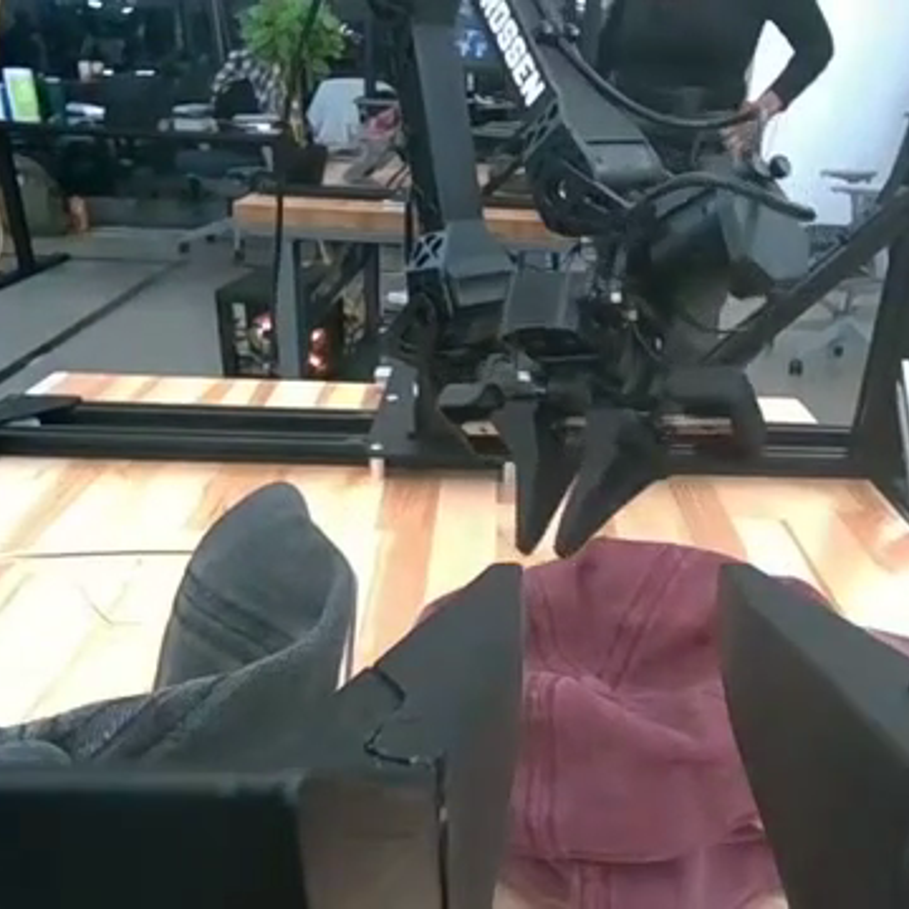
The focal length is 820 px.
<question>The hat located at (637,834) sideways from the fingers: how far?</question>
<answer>right 2.1 cm</answer>
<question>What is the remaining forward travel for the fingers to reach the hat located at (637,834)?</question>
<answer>13.5 cm</answer>
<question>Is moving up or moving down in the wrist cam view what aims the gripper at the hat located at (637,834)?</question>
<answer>down</answer>
